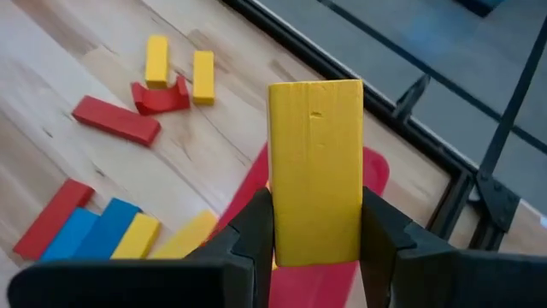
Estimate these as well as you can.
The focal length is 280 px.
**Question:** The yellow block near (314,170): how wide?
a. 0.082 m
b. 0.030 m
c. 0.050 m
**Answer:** b

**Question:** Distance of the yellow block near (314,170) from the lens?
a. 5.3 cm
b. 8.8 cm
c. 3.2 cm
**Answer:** b

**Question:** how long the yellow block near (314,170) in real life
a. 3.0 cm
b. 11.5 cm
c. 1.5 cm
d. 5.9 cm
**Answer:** d

